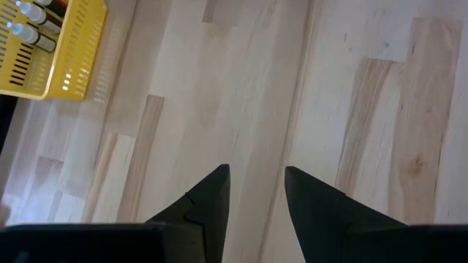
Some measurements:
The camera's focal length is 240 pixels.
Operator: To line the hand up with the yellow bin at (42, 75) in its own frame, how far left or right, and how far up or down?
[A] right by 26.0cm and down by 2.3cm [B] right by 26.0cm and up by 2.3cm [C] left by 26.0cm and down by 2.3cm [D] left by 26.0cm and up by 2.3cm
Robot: [D]
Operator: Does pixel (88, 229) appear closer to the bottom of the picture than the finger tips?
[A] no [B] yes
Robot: [B]
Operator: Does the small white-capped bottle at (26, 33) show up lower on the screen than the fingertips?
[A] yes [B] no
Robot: [B]
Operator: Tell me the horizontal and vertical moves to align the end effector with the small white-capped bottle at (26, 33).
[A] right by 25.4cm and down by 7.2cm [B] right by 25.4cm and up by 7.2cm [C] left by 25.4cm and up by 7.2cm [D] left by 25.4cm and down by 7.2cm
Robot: [C]
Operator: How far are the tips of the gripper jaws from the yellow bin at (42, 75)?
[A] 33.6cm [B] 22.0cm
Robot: [A]
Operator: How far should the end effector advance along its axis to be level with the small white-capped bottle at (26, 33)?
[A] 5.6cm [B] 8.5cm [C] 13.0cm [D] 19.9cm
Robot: [D]
